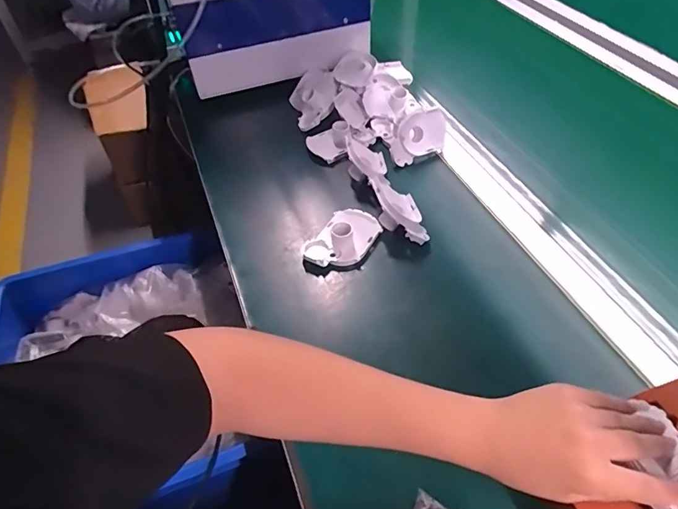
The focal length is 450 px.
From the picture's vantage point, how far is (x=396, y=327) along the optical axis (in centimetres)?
52.4

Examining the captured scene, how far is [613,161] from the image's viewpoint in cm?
136.3

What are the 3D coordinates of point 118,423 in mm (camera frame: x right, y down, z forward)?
(-126, 96, 264)

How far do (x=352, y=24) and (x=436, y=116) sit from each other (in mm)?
236

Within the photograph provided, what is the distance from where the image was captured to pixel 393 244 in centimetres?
57.8

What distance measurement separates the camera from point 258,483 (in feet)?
2.021

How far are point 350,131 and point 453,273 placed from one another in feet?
0.902

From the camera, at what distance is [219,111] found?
30.83 inches

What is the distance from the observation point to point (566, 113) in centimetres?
136.4

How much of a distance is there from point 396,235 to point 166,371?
35.8cm

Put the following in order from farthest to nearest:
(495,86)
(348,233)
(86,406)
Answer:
1. (495,86)
2. (348,233)
3. (86,406)

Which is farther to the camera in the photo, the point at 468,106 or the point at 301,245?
the point at 468,106

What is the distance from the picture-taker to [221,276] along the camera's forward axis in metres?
0.797

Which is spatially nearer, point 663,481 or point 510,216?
point 663,481

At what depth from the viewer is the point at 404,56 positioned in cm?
152.9

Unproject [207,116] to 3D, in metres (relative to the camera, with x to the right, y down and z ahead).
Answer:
(-0.227, -0.240, 0.779)

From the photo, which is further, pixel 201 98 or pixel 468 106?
pixel 468 106

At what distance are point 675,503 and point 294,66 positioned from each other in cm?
75.1

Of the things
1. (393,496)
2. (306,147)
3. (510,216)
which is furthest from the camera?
(306,147)

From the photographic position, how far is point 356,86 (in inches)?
28.73

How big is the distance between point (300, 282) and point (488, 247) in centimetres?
24.8

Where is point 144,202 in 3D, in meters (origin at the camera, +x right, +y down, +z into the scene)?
(-0.642, -0.174, 1.506)

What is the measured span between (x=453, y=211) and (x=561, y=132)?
3.239ft
